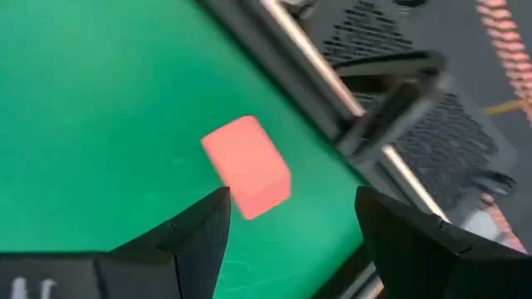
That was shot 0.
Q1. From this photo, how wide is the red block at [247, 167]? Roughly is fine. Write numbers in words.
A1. Three centimetres

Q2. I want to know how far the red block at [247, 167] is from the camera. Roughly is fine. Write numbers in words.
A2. Thirteen centimetres

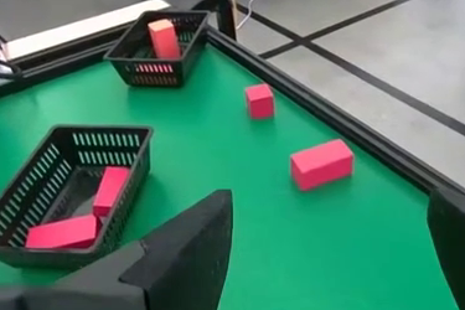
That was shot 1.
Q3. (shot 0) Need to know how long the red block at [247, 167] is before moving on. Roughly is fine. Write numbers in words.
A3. Five centimetres

